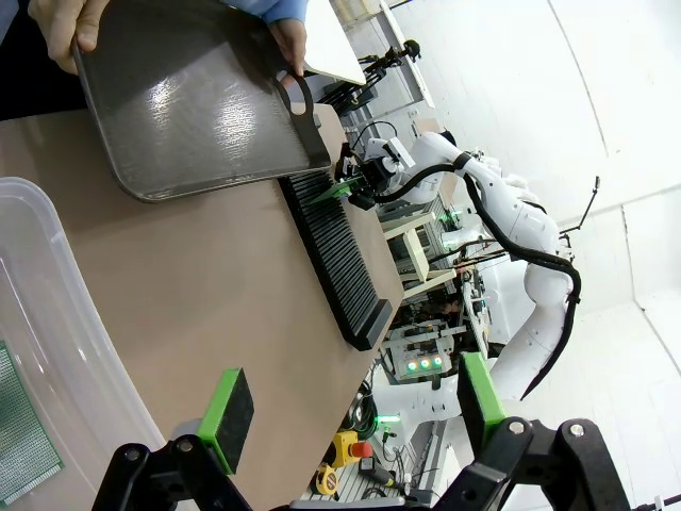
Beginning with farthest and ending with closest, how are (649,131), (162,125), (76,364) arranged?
(649,131) → (162,125) → (76,364)

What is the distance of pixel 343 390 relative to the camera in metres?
0.693

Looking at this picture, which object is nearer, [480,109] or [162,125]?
[162,125]

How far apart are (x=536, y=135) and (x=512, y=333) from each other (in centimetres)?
225.0

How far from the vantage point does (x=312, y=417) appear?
592mm

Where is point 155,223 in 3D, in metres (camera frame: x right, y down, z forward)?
(-0.219, -0.045, 0.422)

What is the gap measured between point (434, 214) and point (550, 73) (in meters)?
2.474

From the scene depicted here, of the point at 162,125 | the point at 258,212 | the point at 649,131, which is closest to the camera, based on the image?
the point at 162,125

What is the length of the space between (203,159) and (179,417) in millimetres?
284

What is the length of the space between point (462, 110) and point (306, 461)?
398.2 centimetres

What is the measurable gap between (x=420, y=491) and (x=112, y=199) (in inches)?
48.26

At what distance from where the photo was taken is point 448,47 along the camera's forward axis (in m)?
3.521

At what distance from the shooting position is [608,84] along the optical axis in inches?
120.86

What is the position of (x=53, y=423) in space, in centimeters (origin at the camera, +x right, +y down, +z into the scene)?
(-25.0, 14.1, 24.9)

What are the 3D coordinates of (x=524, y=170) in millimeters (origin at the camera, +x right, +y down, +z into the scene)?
(2005, -985, 3810)

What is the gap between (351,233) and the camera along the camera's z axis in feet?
2.836

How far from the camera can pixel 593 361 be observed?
10.840ft

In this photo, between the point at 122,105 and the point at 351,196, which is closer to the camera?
the point at 122,105

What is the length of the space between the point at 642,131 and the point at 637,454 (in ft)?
10.598

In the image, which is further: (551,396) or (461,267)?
(551,396)

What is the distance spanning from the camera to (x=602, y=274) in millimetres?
3877

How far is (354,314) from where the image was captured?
77.0 centimetres

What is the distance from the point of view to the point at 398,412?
985 mm
